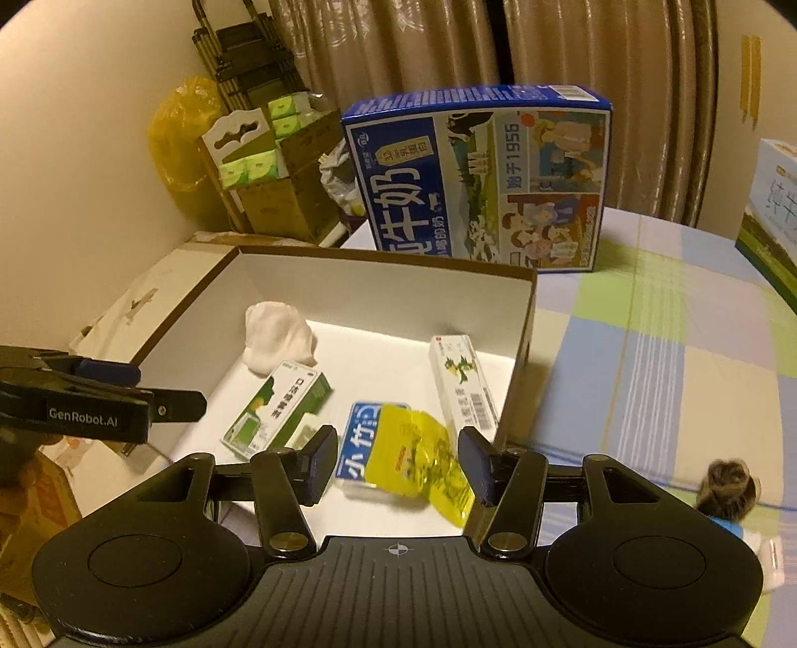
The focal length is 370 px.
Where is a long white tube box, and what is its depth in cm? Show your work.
Position in the image: (463, 384)
Edges: (438, 397), (486, 383)
Apparent size = √((486 - 438)² + (397 - 383)²) = 50 px
True size ≈ 4.4 cm
Distance = focal length × true size / apparent size = 370 × 4.4 / 50 = 32.6 cm
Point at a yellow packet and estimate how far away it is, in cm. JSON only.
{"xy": [428, 458], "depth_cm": 28.4}
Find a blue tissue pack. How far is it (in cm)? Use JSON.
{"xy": [360, 443], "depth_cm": 30.4}
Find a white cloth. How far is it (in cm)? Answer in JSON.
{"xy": [279, 339], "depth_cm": 41.0}
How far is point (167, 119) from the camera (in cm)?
105.0
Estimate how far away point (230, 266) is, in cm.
40.7
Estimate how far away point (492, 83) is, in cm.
113.8
